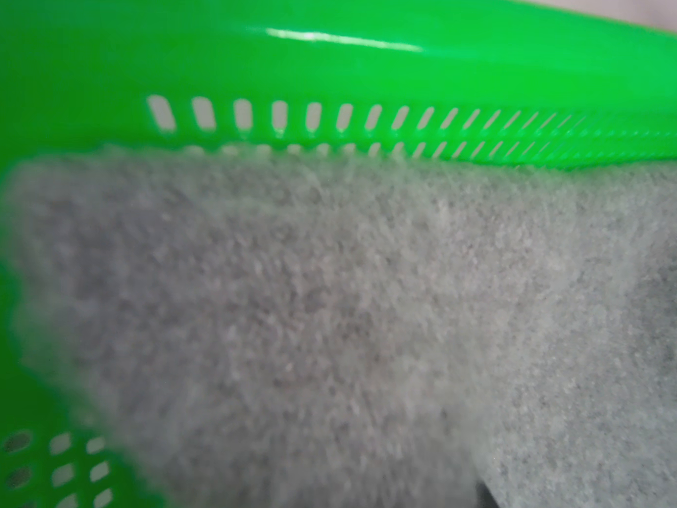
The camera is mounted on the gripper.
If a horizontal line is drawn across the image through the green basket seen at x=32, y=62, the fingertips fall below it.
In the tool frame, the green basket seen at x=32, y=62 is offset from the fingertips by 0.057 m left, 0.092 m up and 0.003 m forward.
